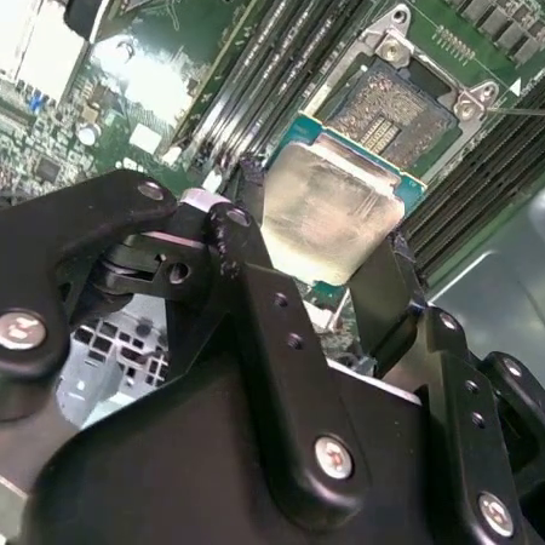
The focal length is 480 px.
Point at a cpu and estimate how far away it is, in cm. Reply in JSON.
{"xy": [330, 211], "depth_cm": 14.4}
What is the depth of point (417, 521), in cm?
6.8
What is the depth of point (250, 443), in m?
0.066
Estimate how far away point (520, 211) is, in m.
0.261
